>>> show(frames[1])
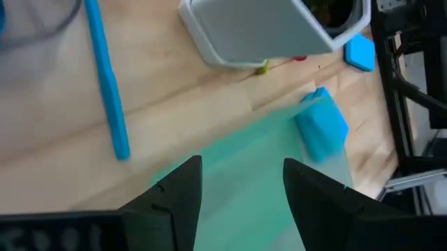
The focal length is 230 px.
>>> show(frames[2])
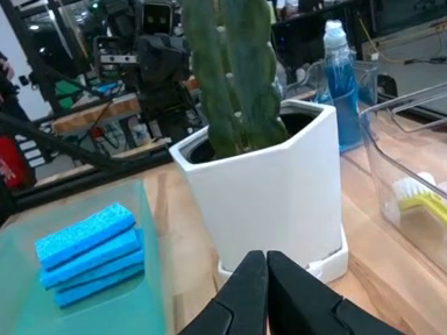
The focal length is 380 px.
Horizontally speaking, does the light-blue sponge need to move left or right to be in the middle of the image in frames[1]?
left

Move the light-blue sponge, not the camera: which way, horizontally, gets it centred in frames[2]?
right

